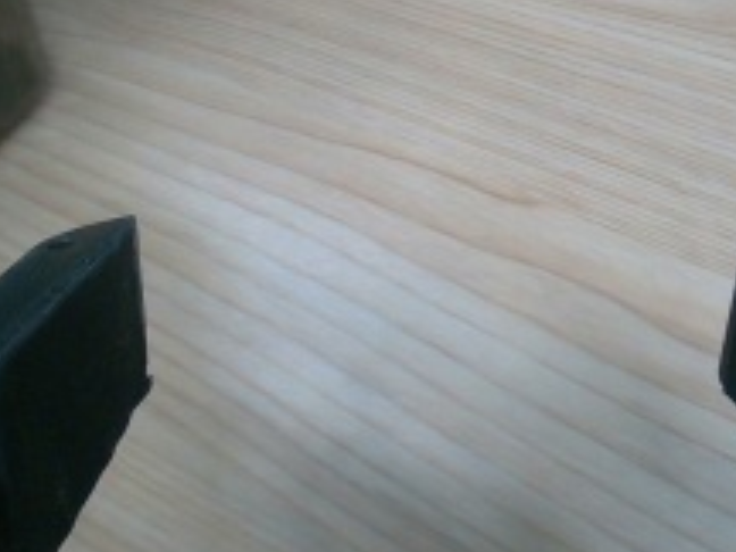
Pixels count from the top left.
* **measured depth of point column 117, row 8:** 21 cm
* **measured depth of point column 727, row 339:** 10 cm
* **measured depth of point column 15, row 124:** 18 cm
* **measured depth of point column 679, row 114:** 18 cm
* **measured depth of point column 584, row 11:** 20 cm
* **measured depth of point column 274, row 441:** 14 cm
